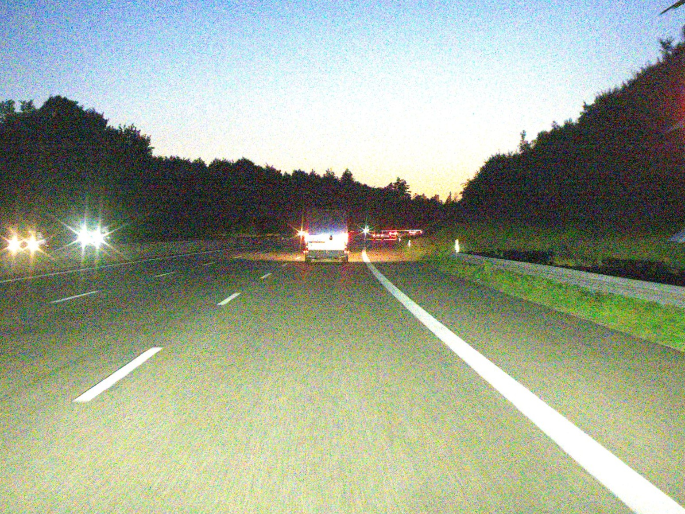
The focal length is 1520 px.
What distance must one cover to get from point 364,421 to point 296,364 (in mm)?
5080

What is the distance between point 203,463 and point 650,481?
113 inches

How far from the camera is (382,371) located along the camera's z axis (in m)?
16.6

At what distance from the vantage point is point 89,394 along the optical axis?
13988 millimetres

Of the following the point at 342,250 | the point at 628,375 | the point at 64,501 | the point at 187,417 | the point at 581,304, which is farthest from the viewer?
the point at 342,250

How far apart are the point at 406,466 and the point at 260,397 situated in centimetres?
422

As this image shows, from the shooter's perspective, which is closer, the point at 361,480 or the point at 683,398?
the point at 361,480

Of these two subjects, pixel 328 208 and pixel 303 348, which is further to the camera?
pixel 328 208

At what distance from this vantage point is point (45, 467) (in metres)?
9.65

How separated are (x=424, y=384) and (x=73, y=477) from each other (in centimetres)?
631

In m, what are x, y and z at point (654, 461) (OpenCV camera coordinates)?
(2.10, 1.37, 10.26)

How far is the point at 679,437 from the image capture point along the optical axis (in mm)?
11509

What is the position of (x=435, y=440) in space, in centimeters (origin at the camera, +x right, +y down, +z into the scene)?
(69, 133, 1115)

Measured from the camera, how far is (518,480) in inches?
368

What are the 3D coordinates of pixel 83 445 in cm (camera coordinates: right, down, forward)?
(-183, 132, 1071)

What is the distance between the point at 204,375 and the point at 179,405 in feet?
8.80

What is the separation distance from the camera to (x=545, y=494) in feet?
29.3

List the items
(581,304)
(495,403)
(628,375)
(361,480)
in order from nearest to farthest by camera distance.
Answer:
(361,480) → (495,403) → (628,375) → (581,304)

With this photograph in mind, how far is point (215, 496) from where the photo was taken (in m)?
8.74

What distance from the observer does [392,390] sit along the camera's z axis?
14586 millimetres

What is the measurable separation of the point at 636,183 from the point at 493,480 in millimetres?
59207

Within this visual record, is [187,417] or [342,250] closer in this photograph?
[187,417]

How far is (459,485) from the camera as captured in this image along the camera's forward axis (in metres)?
9.21
